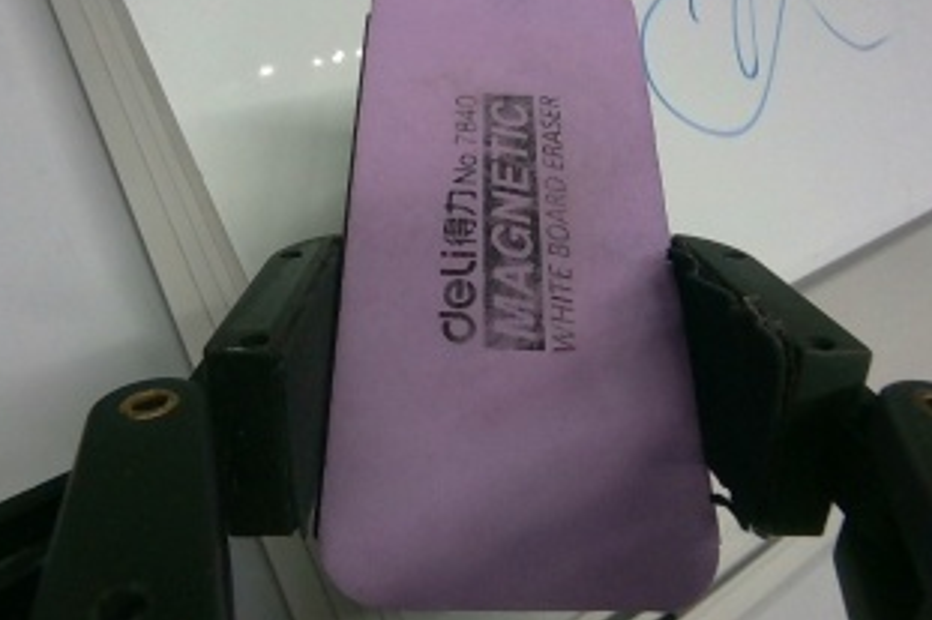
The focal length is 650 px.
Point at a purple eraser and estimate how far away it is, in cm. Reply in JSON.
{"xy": [516, 474], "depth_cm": 8.4}
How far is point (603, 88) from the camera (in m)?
0.12
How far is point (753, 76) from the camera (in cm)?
22.8
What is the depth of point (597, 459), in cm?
8.5
